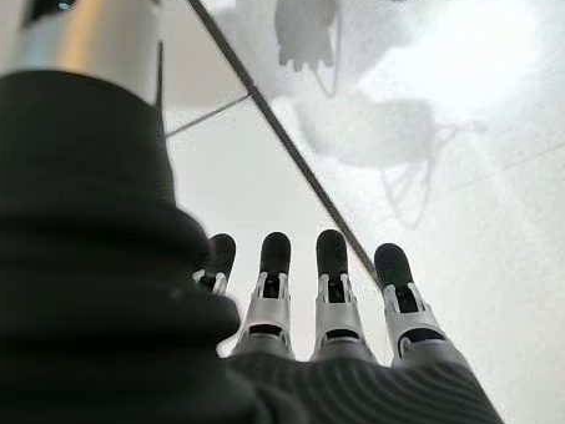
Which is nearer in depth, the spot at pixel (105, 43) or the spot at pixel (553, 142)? The spot at pixel (105, 43) is nearer the lens.
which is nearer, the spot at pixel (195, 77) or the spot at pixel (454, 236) The spot at pixel (195, 77) is closest.
